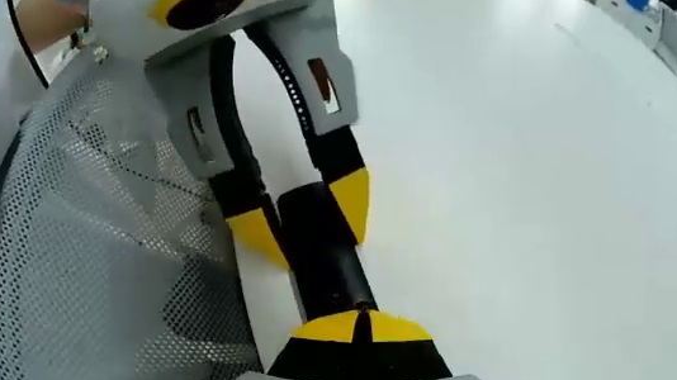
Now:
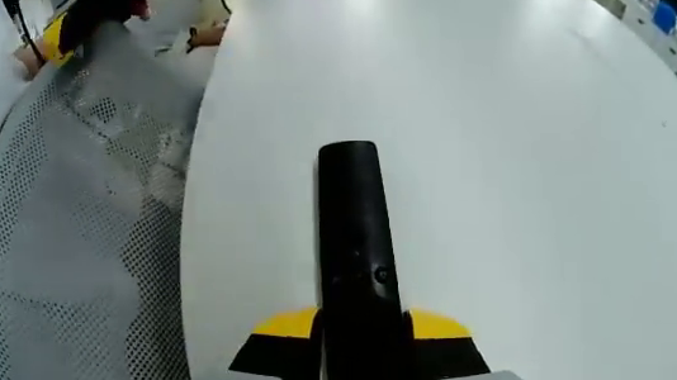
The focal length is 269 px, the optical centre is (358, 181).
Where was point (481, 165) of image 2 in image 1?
[502, 153]
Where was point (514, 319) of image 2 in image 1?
[555, 278]
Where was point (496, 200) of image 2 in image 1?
[521, 181]
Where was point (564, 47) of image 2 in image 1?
[547, 38]
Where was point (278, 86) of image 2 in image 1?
hidden
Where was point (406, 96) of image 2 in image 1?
[424, 98]
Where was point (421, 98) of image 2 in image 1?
[438, 98]
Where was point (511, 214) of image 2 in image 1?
[535, 191]
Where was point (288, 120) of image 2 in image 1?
hidden
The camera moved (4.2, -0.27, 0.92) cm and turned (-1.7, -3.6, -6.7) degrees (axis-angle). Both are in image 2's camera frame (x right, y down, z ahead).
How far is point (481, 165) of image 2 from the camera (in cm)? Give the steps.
Match in image 1: (502, 153)
Lens distortion: too large to triangulate
Depth by eye ≈ 17.1 cm
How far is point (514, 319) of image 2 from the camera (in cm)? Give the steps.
Match in image 1: (555, 278)
Lens distortion: too large to triangulate
Depth by eye ≈ 11.7 cm
